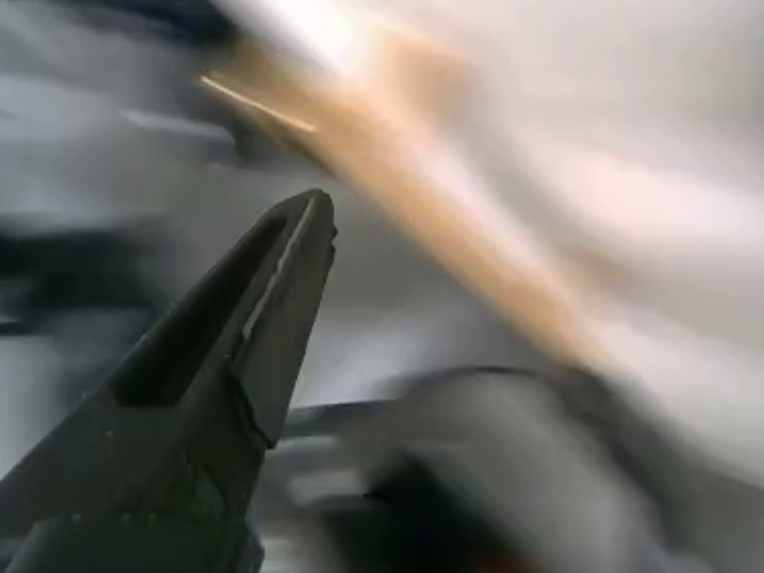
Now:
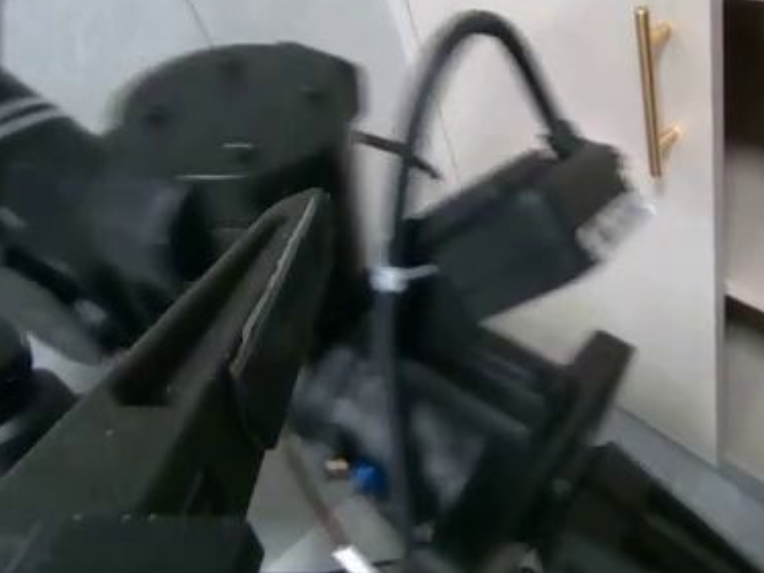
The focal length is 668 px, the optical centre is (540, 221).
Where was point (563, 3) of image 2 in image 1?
out of view
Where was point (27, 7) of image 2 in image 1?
out of view
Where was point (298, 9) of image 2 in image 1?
out of view
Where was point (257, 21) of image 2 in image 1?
out of view
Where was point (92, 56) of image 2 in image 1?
out of view
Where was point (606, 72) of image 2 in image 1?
out of view
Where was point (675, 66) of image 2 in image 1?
out of view
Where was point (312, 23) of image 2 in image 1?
out of view
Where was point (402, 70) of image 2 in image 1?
out of view
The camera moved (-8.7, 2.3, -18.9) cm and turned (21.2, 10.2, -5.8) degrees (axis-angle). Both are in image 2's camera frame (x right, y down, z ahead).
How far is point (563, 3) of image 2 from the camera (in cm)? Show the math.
Same point in image 1: out of view, so can't triangulate
Depth by eye ≈ 57.3 cm
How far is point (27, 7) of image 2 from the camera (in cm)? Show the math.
Same point in image 1: out of view, so can't triangulate
Depth by eye ≈ 59.6 cm
